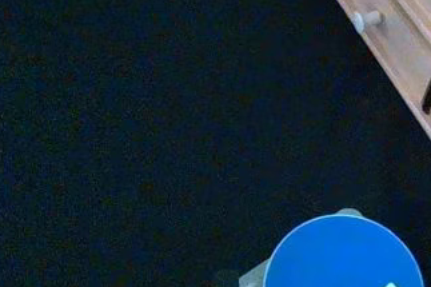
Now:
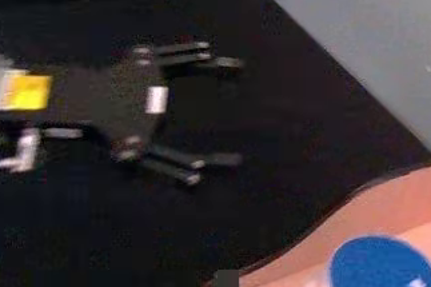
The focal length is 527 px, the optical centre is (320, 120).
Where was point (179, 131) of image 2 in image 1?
out of view
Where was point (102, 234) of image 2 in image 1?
out of view
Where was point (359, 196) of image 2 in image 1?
out of view
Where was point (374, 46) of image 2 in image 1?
out of view
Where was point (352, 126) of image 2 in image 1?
out of view
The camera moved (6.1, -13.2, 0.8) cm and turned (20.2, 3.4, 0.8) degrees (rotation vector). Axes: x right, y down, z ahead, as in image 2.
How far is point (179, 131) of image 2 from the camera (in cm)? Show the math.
Same point in image 1: out of view, so can't triangulate
Depth ≈ 52.9 cm
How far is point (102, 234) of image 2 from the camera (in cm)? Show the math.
Same point in image 1: out of view, so can't triangulate
Depth ≈ 41.6 cm
